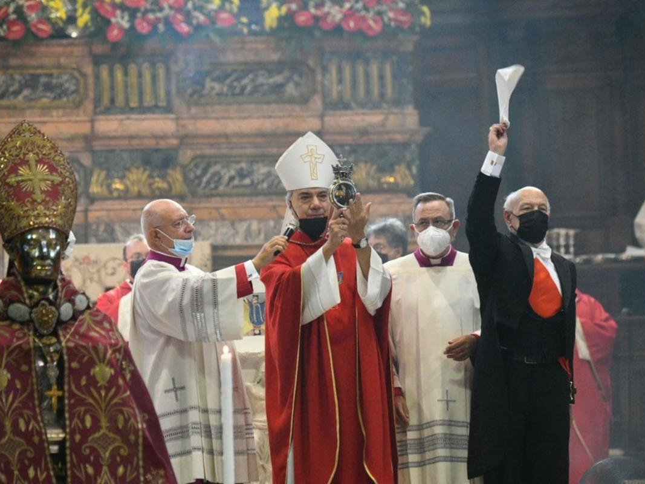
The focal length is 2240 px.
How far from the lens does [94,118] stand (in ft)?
61.4

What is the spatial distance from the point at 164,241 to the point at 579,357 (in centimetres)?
598

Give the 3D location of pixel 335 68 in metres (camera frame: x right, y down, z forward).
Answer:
(0.11, -1.47, 19.07)

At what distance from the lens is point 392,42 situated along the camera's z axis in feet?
62.5

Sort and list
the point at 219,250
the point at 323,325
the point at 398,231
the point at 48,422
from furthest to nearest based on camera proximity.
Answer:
the point at 219,250, the point at 398,231, the point at 323,325, the point at 48,422

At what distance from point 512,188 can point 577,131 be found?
82cm

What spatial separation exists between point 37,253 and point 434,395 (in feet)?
16.8

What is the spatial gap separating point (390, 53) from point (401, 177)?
110 cm

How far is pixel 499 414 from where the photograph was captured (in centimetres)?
1053

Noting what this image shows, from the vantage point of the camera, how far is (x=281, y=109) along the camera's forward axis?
19.0 metres

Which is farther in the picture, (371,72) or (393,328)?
(371,72)

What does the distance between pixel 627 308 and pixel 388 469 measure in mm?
10098

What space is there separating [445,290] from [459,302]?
0.10m

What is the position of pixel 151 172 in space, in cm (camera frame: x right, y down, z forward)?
(-144, -59, 1881)

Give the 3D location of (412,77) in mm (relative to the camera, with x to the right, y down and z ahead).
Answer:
(810, -1481, 20155)

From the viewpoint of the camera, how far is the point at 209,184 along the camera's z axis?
62.0ft

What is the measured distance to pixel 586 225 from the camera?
20983 mm

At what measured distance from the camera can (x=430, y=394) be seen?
1149 cm

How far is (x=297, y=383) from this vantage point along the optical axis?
10.3 m

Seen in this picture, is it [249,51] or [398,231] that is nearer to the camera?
[398,231]

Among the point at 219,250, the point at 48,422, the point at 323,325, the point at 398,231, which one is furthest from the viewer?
the point at 219,250

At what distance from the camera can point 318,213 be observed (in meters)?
10.7

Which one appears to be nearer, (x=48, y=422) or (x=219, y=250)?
(x=48, y=422)
